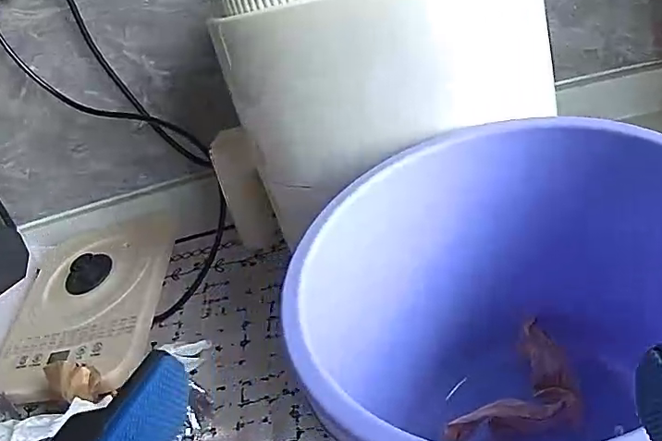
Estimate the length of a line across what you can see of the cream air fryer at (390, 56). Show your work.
Physical span ~ 18.7 cm
Opposite edges: (236, 110), (542, 4)
Span in pixels = sqrt((542 - 236)**2 + (110 - 4)**2) = 324 px
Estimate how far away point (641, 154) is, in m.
0.26
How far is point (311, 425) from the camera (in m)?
0.35
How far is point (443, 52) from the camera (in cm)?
28.0
